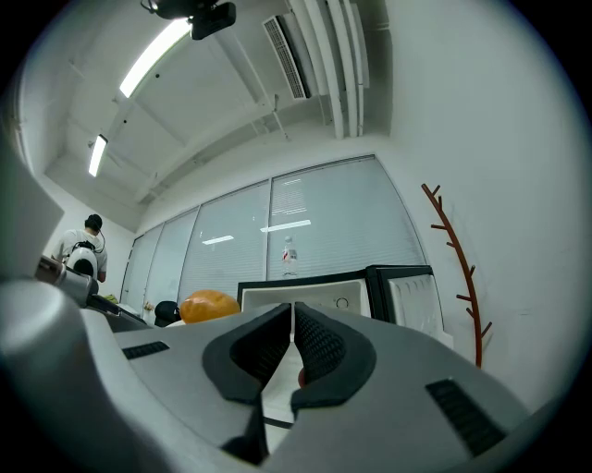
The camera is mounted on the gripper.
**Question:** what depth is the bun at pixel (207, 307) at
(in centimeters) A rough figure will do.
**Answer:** 16cm or so.

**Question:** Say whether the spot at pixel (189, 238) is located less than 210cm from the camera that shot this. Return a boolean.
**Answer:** true

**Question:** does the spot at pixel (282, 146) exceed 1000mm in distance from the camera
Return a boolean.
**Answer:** true

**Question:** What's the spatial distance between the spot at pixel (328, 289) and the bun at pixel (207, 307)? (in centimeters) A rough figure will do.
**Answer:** They're about 32cm apart.

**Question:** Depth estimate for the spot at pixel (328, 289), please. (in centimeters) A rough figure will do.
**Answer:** The camera is 39cm from the spot at pixel (328, 289).

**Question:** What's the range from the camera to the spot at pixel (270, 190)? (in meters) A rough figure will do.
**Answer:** The depth is 1.31m.

